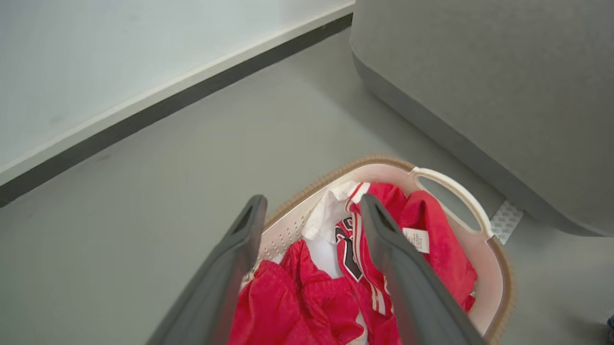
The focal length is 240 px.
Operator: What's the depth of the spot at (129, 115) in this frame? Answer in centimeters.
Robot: Roughly 46.1 cm.
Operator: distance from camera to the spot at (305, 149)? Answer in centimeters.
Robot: Roughly 50.0 cm.
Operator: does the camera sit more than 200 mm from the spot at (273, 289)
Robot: Yes.
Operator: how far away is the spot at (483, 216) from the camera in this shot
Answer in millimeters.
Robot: Roughly 255 mm.
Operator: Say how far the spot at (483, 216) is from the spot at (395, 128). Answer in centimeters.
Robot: Roughly 31.7 cm.
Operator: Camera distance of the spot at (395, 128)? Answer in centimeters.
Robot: Roughly 52.8 cm.
